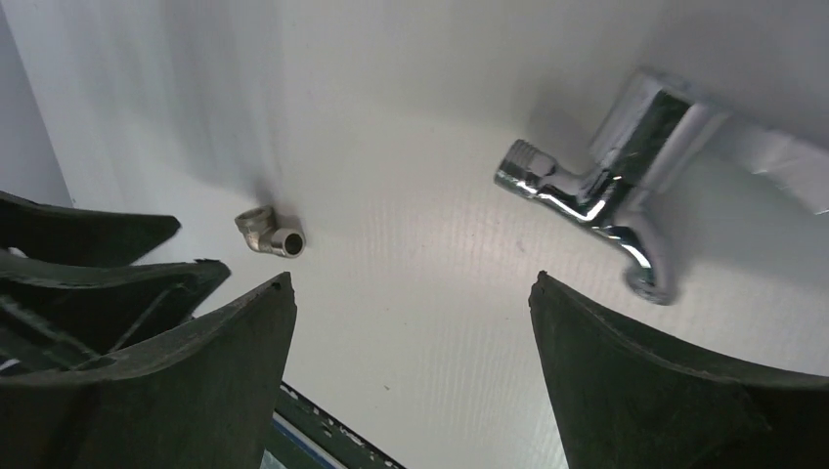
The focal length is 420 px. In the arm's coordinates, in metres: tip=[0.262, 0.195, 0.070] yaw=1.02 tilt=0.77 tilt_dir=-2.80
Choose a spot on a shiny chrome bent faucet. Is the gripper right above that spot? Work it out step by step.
Shiny chrome bent faucet: pixel (606, 195)
Going straight down, the gripper lands at: (494, 226)
Error right in the image ~ 0.050 m
Error up in the image ~ 0.032 m
Image right, in the arm's axes = (cos(yaw), sin(yaw)) = (cos(1.02), sin(1.02)) = (0.523, 0.852)
Image up, in the arm's axes = (-sin(yaw), cos(yaw)) = (-0.852, 0.523)
Move = error right * image right + error up * image up = 0.050 * (0.523, 0.852) + 0.032 * (-0.852, 0.523) = (-0.001, 0.059) m
Target = tip + move = (0.262, 0.195) + (-0.001, 0.059) = (0.261, 0.254) m
Distance to move = sqrt((-0.001)**2 + 0.059**2) = 0.059 m
Lined up (within 0.02 m)? 0.059 >= 0.02, so no
